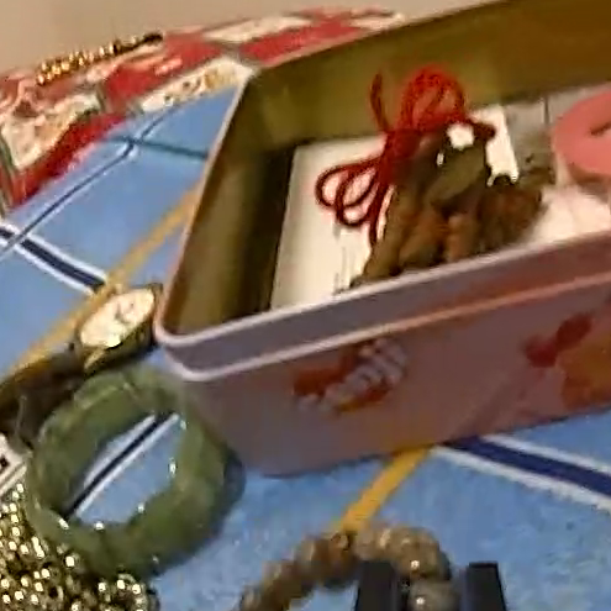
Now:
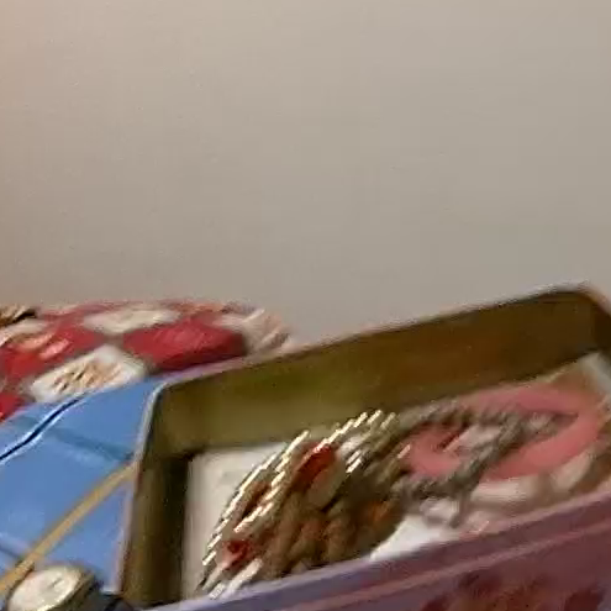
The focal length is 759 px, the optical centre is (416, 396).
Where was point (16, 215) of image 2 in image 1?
out of view
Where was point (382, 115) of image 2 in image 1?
out of view
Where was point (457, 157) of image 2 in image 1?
out of view
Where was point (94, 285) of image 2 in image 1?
[236, 15]
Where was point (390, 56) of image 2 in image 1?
out of view
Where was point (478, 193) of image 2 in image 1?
out of view
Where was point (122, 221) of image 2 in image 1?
out of view
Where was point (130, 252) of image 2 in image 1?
out of view
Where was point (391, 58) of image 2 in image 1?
out of view
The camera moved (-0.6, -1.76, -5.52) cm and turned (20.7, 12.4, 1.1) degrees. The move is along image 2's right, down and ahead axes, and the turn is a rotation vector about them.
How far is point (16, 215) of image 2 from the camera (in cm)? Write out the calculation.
Same point in image 1: out of view, so can't triangulate
Estimated depth ≈ 180.1 cm
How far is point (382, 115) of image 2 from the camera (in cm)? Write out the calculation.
Same point in image 1: out of view, so can't triangulate
Estimated depth ≈ 136.1 cm
